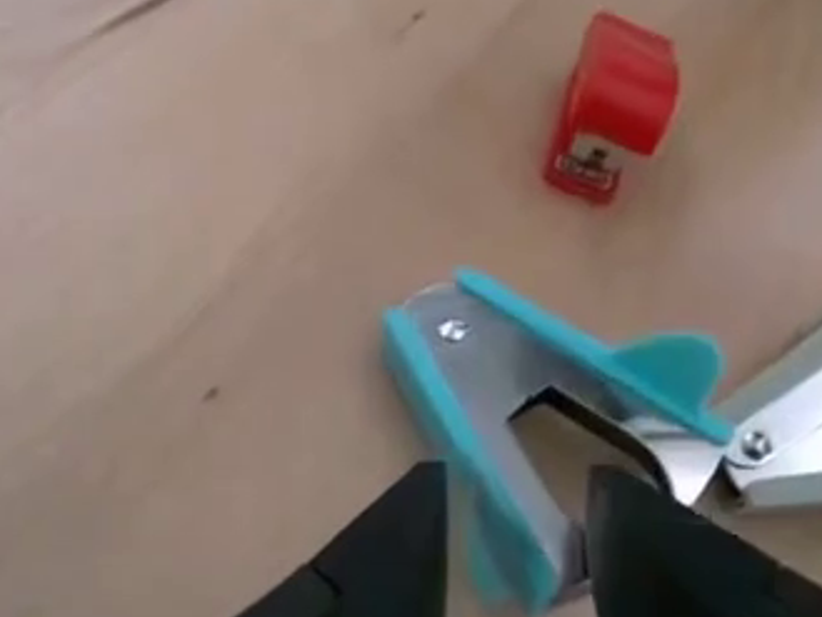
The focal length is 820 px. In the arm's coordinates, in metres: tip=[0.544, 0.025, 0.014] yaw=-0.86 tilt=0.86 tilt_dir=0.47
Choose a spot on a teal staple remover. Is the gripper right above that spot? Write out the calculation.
Teal staple remover: at (503, 528)
Spot straight below the gripper: (517, 508)
Offset right in the image ≈ -0.001 m
Offset up in the image ≈ -0.002 m
Image right, in the arm's axes = (cos(yaw), sin(yaw)) = (cos(-0.86), sin(-0.86)) = (0.652, -0.758)
Image up, in the arm's axes = (-sin(yaw), cos(yaw)) = (0.758, 0.652)
Move = offset right × image right + offset up × image up = -0.001 × (0.652, -0.758) + (-0.002) × (0.758, 0.652) = (-0.002, -0.001) m
Goal = tip + move = (0.544, 0.025) + (-0.002, -0.001) = (0.542, 0.024) m
Distance to move = √((-0.002)² + (-0.001)²) = 0.002 m
Lined up (within 0.02 m)? 0.002 < 0.02, so yes
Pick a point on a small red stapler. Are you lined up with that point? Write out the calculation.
Small red stapler: at (608, 96)
Spot straight below the gripper: (517, 508)
Offset right in the image ≈ 0.020 m
Offset up in the image ≈ 0.079 m
Image right, in the arm's axes = (cos(yaw), sin(yaw)) = (cos(-0.86), sin(-0.86)) = (0.652, -0.758)
Image up, in the arm's axes = (-sin(yaw), cos(yaw)) = (0.758, 0.652)
Move = offset right × image right + offset up × image up = 0.020 × (0.652, -0.758) + 0.079 × (0.758, 0.652) = (0.073, 0.036) m
Goal = tip + move = (0.544, 0.025) + (0.073, 0.036) = (0.617, 0.061) m
Distance to move = √(0.073² + 0.036²) = 0.081 m
Lined up (within 0.02 m)? 0.081 ≥ 0.02, so no
